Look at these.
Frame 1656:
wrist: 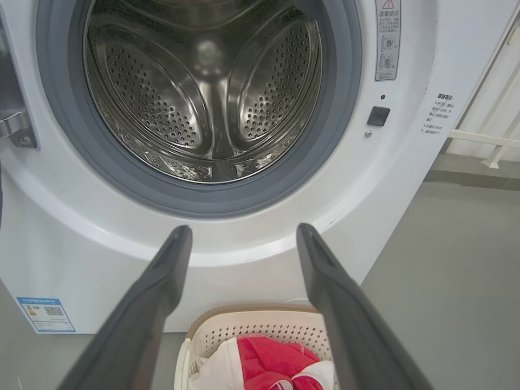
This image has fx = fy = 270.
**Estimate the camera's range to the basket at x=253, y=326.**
0.490 m

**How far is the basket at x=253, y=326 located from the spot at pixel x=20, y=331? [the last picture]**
0.482 m

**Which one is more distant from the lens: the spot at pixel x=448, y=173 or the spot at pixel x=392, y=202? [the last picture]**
the spot at pixel x=448, y=173

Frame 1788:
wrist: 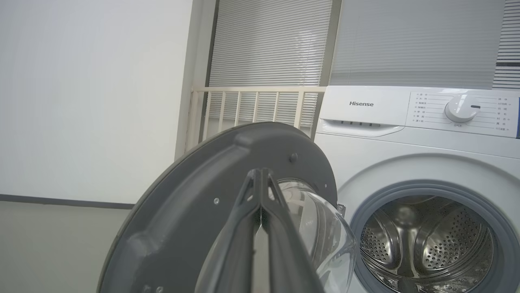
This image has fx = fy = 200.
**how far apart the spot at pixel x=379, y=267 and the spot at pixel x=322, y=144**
0.375 m

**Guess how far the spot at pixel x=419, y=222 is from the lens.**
0.487 m

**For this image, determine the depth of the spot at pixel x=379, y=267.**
0.531 m

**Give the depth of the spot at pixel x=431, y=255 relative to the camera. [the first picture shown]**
1.024 m

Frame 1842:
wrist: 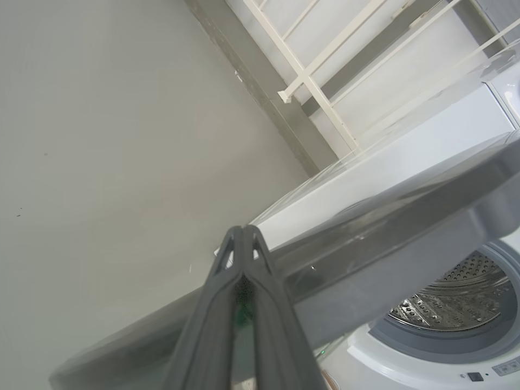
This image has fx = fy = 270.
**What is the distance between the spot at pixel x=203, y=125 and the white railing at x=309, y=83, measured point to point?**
0.591 m

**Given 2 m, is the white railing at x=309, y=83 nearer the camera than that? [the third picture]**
yep

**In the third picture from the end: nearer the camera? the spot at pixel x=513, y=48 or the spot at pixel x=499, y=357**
the spot at pixel x=499, y=357

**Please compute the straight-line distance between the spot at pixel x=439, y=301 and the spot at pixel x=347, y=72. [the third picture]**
1.112 m

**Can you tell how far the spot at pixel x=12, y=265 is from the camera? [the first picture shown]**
0.377 m

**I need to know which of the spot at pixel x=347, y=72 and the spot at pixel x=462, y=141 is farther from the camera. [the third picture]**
the spot at pixel x=347, y=72

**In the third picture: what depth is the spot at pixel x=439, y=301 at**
0.552 m

